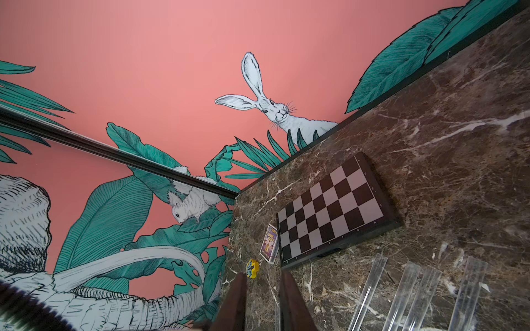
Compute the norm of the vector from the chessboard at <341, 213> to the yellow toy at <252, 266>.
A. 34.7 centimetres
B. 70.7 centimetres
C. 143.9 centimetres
A
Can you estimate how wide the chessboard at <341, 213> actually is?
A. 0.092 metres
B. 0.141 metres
B
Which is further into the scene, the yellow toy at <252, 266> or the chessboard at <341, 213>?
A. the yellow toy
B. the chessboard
A
